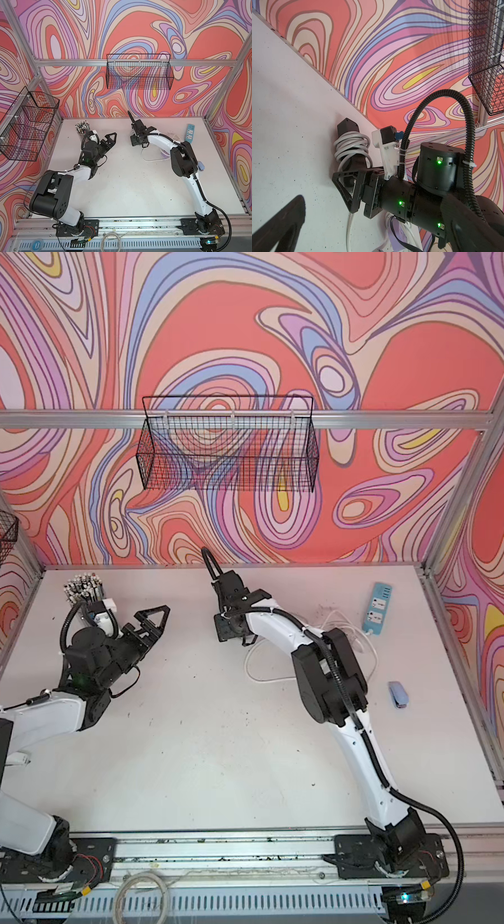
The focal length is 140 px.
Distance from the end of the fingers to the power strip seen at [347, 128], please. No need to be exact. Tell me briefly. It's 10 in.
